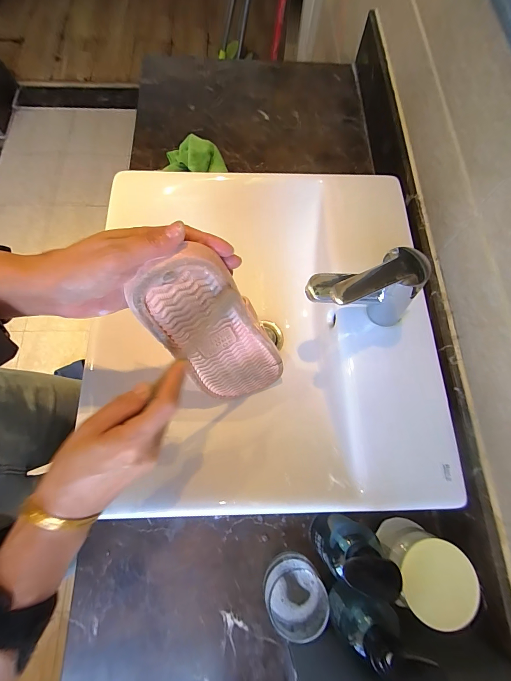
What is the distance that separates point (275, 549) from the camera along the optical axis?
437mm

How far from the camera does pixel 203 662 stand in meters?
0.397

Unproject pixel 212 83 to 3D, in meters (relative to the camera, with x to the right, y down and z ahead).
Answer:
(-0.094, -0.567, 0.705)

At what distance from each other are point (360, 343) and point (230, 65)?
731 mm

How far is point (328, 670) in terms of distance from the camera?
0.340 metres

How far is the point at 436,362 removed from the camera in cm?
39.8

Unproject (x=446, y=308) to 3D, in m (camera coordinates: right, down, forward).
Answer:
(0.272, -0.046, 0.456)

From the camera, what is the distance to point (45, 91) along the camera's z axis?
154.5 centimetres

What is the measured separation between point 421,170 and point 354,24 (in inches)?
50.12

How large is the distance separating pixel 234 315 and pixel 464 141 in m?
0.405

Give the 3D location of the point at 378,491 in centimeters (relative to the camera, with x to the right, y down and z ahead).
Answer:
(13.2, 16.1, 34.1)

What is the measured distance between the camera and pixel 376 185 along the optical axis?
1.603ft

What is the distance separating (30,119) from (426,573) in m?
2.150

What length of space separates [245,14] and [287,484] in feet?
6.572

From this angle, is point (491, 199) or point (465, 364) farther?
point (465, 364)

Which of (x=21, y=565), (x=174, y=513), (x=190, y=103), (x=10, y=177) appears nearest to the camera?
(x=21, y=565)

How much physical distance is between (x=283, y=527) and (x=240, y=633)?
0.132 m

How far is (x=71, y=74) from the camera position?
5.381ft

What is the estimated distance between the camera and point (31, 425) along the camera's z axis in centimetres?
46.0

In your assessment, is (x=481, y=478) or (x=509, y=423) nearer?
(x=509, y=423)

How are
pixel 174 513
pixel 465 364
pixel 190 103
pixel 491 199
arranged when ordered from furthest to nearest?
pixel 190 103, pixel 465 364, pixel 491 199, pixel 174 513

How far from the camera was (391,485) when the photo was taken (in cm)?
34.3

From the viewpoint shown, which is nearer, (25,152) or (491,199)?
(491,199)
